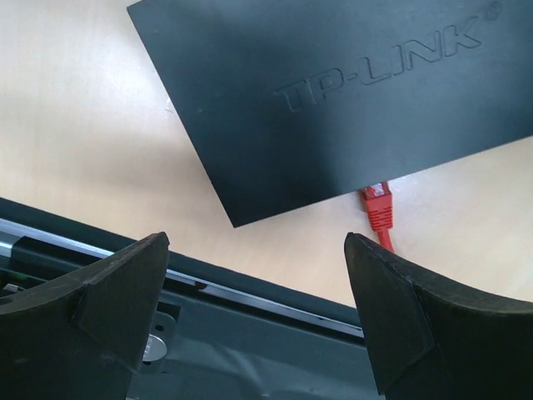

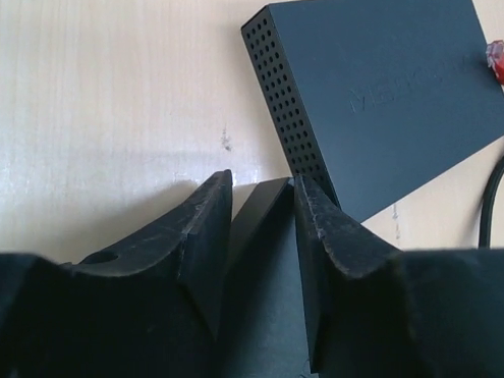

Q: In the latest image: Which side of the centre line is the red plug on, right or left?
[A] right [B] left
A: A
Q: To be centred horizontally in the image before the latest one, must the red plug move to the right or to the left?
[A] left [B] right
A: A
